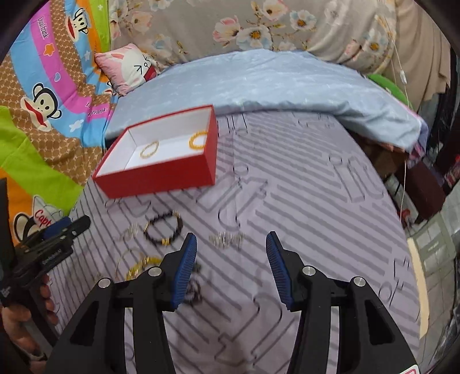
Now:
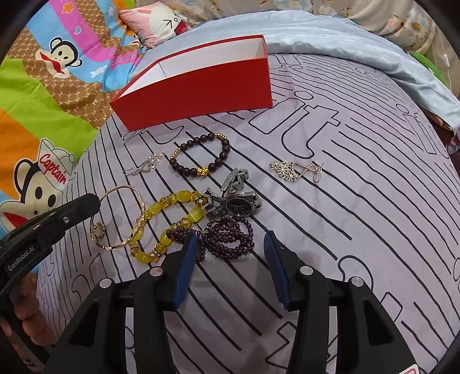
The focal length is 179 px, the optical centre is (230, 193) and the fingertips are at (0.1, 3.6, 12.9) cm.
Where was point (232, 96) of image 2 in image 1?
[184, 178]
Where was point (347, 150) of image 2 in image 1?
[267, 217]
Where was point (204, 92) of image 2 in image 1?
[162, 177]
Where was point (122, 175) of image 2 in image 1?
[110, 240]
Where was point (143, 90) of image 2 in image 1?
[117, 174]
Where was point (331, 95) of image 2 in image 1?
[265, 164]
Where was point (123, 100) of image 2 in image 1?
[102, 178]
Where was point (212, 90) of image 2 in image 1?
[168, 176]
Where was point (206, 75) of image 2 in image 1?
[164, 167]
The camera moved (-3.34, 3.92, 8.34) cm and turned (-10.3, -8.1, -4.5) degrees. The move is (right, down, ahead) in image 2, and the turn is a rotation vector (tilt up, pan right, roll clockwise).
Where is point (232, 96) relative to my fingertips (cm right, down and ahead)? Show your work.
Same point in image 1: (184, 178)
Lens distortion: too large to triangulate
Depth ≈ 18.4 cm
Right of the camera ≈ 0.2 cm
Down from the camera ≈ -11.2 cm
From the fingertips = (right, down, depth) - fingertips = (0.2, -11.2, 18.4) - (0.1, 3.6, 12.9) = (0.1, -14.8, 5.5) cm
If I closed now, would that point be between the fingertips? no
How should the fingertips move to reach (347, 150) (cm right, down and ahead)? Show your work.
Same point in image 1: (267, 217)
Lens distortion: too large to triangulate
Depth ≈ 14.3 cm
Right of the camera ≈ 11.3 cm
Down from the camera ≈ -4.2 cm
From the fingertips = (right, down, depth) - fingertips = (11.3, -4.2, 14.3) - (0.1, 3.6, 12.9) = (11.2, -7.8, 1.4) cm
If I closed now, would that point be between the fingertips? no
